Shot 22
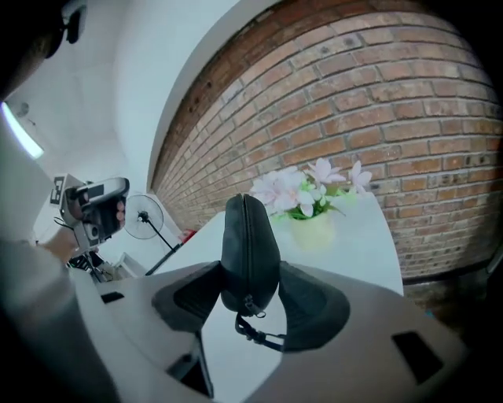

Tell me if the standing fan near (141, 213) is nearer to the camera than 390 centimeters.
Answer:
yes
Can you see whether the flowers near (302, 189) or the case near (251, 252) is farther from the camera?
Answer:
the flowers
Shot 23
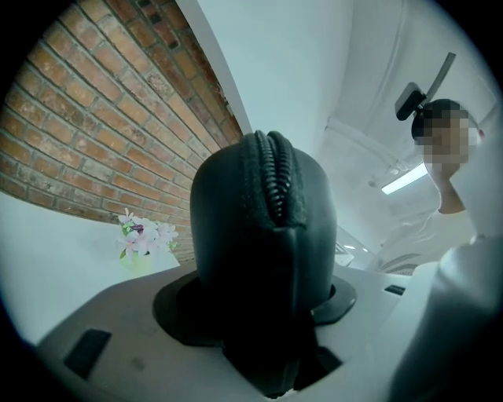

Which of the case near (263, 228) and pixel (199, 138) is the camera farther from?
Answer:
pixel (199, 138)
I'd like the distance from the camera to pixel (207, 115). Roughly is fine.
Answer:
about 43 centimeters
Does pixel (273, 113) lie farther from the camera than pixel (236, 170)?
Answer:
yes
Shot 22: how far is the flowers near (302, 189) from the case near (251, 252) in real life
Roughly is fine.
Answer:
about 13 centimeters
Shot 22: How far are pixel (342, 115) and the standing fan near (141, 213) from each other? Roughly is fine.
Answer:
about 251 centimeters
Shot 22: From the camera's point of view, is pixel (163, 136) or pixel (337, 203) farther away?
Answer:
pixel (163, 136)
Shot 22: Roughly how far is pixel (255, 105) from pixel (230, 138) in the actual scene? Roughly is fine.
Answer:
about 19 centimeters
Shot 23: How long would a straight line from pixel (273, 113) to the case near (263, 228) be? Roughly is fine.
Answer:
about 67 centimeters
